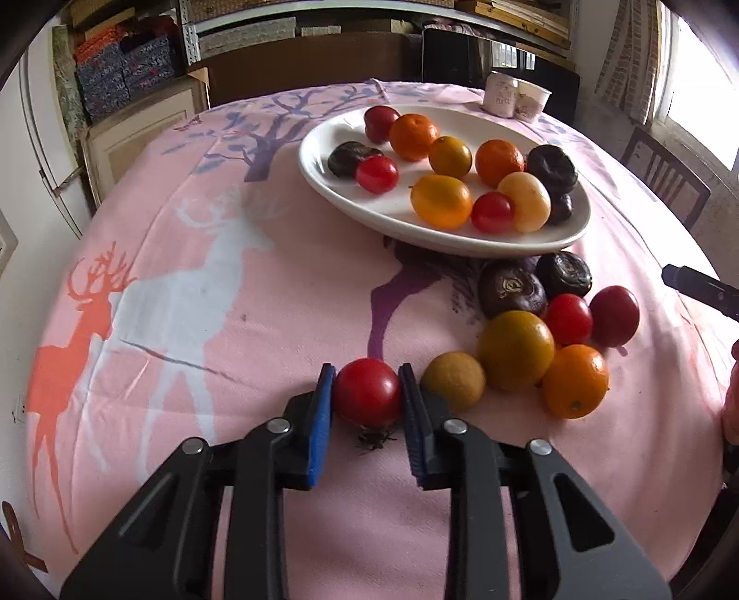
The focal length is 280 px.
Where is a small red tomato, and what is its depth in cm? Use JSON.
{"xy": [367, 392], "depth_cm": 10.4}
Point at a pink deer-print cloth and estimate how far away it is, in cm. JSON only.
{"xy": [194, 286], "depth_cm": 15.6}
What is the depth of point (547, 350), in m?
0.10
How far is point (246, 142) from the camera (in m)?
0.30
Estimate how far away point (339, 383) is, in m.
0.11
